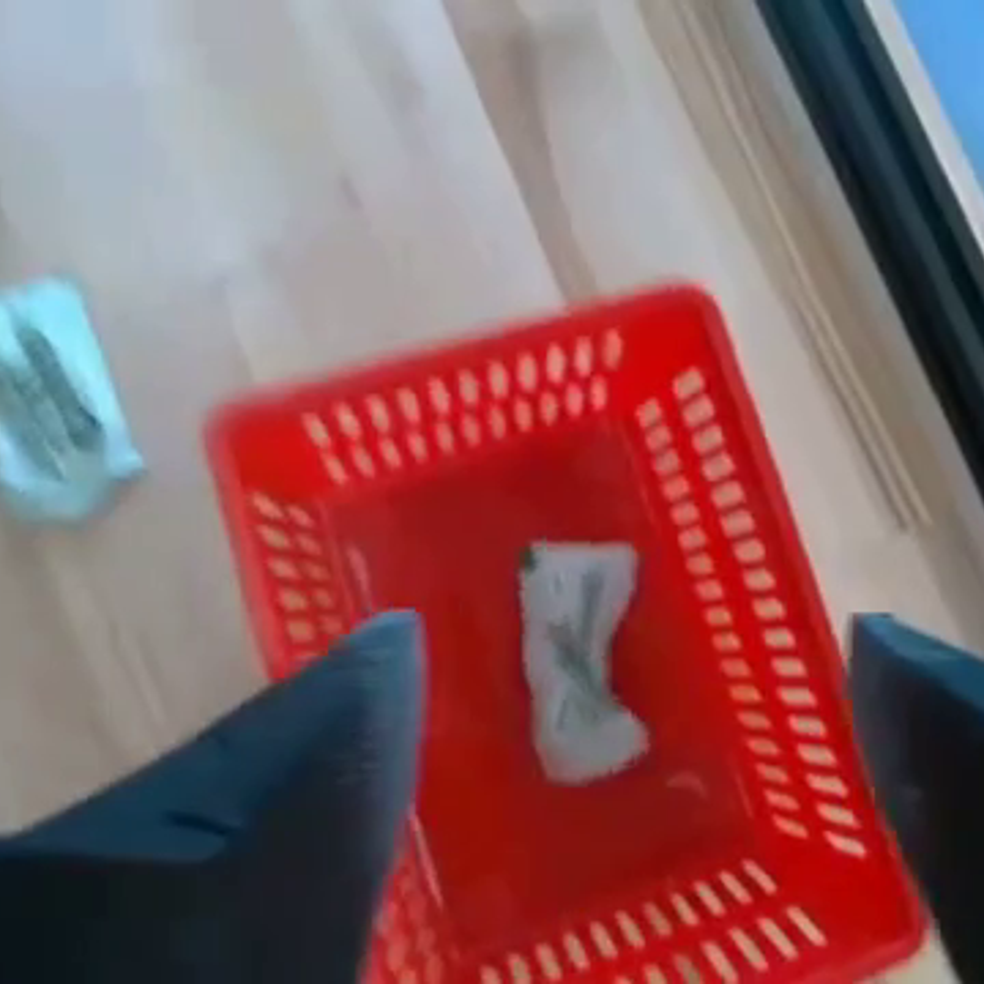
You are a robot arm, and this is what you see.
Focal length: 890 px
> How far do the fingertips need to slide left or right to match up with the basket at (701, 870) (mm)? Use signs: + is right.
+25
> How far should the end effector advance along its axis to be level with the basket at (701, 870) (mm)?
81
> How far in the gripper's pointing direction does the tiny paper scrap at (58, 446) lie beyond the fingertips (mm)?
115
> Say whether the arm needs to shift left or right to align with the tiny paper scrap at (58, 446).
left
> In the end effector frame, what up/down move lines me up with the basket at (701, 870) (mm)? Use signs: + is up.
-112
